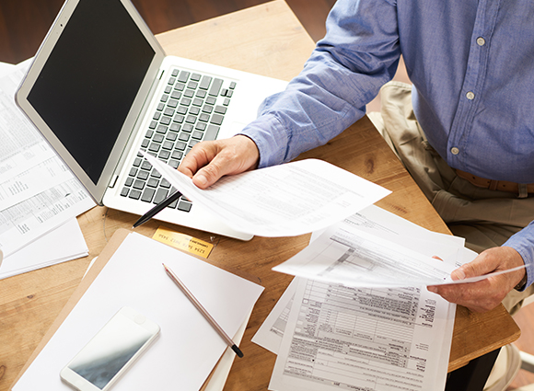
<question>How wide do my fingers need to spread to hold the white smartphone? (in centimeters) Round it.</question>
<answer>6 centimeters</answer>
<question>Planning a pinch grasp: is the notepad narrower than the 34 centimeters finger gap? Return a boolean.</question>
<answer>true</answer>
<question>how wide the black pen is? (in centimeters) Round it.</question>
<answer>1 centimeter</answer>
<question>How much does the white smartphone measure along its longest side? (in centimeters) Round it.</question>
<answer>14 centimeters</answer>
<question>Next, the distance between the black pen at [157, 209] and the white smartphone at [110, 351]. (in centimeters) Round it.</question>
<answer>21 centimeters</answer>
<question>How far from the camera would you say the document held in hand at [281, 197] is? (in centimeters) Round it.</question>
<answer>85 centimeters</answer>
